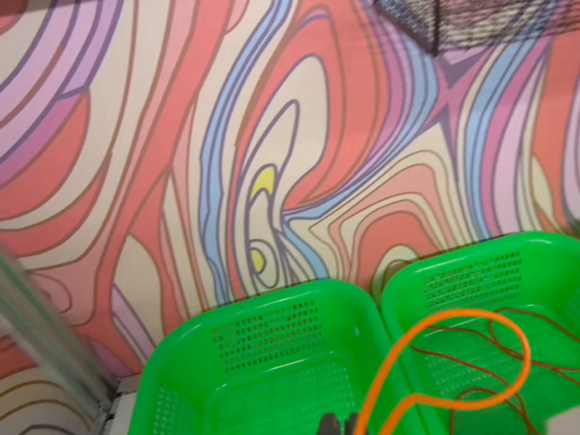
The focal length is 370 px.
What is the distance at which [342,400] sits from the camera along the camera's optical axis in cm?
43.8

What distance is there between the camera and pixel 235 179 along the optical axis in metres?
0.43

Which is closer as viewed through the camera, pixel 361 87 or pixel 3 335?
pixel 361 87

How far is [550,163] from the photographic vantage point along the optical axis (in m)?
0.43

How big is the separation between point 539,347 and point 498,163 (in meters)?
0.22

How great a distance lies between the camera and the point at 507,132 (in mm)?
409

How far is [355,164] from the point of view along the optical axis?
426 mm

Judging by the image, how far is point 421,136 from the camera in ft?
1.35

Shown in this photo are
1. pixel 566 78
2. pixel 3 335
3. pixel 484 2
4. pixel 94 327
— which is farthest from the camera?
pixel 94 327

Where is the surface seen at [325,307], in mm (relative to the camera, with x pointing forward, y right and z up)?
(469, 48, -107)

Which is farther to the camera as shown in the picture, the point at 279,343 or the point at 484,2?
the point at 279,343

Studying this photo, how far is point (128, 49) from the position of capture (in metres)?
0.36

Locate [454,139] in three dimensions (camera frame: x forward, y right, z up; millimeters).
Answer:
(412, 192, 84)

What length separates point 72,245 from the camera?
1.529 feet

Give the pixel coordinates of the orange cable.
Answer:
(465, 317)

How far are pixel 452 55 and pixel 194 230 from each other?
0.34 meters

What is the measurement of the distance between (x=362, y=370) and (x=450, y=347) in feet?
0.39

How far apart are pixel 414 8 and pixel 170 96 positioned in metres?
0.25
